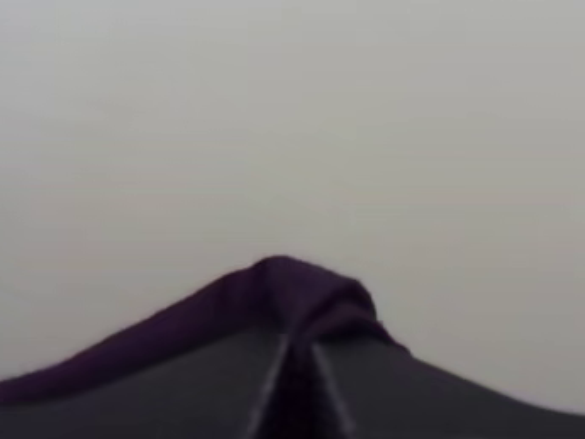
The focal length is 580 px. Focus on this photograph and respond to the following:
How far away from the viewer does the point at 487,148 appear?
1.490 feet

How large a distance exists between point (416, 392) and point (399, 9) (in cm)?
41.6

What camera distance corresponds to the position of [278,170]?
17.83 inches

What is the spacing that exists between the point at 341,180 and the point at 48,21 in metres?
0.270

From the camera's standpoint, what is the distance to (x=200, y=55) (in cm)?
43.2

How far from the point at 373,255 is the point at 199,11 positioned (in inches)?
9.39

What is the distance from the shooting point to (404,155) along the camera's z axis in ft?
1.487

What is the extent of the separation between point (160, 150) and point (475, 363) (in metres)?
0.329

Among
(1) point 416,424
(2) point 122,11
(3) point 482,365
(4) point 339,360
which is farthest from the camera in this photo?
(3) point 482,365

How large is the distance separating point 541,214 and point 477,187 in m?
0.067

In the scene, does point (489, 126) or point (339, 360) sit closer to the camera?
point (339, 360)

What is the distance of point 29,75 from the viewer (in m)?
0.429

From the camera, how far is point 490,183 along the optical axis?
46.1 cm

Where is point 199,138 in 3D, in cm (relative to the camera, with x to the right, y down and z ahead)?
(-7.2, -6.3, 44.5)

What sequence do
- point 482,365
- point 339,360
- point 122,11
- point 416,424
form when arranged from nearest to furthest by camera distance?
point 416,424
point 339,360
point 122,11
point 482,365

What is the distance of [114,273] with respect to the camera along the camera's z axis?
0.467 m

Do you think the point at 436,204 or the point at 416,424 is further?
the point at 436,204

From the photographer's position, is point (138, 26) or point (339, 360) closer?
point (339, 360)

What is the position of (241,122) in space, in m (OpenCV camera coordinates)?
(-0.039, -0.074, 0.444)

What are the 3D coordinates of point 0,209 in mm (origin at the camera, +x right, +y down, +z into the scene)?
(-248, -6, 452)

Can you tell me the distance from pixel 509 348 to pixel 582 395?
111 mm

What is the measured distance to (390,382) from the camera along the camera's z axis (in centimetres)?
6.5

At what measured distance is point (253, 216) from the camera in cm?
46.0
